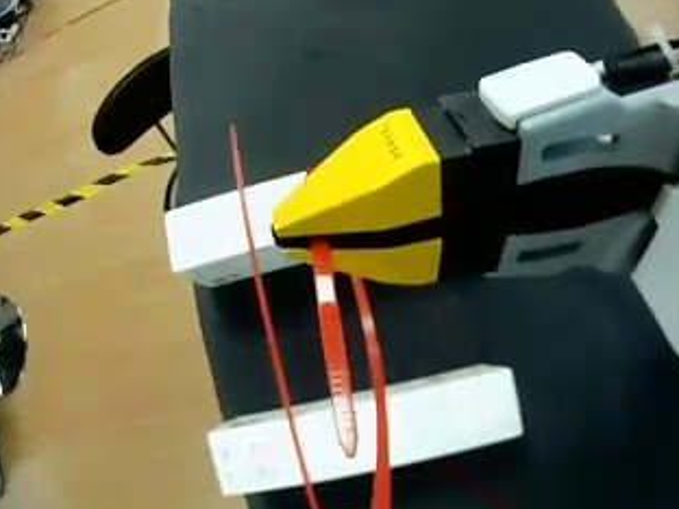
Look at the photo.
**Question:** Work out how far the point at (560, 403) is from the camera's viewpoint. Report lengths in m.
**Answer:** 0.468 m

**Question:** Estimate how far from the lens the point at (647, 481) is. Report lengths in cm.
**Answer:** 43.4 cm

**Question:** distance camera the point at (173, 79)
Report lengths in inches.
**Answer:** 23.4 in

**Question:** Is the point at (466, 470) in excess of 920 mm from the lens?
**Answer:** no

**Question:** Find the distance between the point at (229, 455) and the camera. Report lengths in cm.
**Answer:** 37.6 cm

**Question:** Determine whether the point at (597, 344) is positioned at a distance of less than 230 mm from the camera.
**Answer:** no

